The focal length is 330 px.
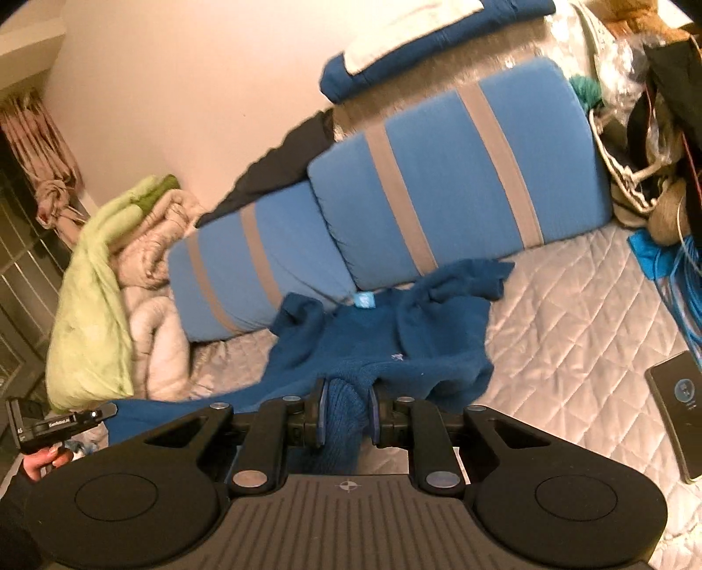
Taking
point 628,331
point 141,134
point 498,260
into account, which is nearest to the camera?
point 628,331

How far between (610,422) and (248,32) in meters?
1.224

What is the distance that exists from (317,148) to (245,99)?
43.9cm

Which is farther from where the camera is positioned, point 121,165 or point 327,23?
point 121,165

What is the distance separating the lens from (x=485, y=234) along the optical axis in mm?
574

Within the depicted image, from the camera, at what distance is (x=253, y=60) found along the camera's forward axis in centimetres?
77.3

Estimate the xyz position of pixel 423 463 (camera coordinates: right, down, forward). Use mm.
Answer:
(15, 33, 62)

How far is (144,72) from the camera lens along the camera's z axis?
82.8 cm

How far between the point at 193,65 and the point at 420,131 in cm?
86.1

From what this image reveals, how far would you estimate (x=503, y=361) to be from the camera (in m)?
0.425

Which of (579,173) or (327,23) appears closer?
(579,173)

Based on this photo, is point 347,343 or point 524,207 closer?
point 524,207

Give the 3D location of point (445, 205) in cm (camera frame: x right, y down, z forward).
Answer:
(18.0, -18.7, 57.9)

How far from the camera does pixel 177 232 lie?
1.041 meters

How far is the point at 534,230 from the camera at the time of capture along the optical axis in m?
0.529

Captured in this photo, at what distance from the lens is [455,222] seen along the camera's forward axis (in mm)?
585

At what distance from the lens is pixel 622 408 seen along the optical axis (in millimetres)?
261

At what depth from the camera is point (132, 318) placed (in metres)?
0.832

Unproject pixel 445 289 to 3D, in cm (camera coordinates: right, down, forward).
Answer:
(17.7, -3.0, 58.6)

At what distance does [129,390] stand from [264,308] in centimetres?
44.7

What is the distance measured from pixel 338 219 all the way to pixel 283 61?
0.572m

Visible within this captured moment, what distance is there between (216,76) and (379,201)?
763 millimetres

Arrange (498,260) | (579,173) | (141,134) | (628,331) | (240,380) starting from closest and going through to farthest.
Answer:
(628,331), (579,173), (498,260), (240,380), (141,134)
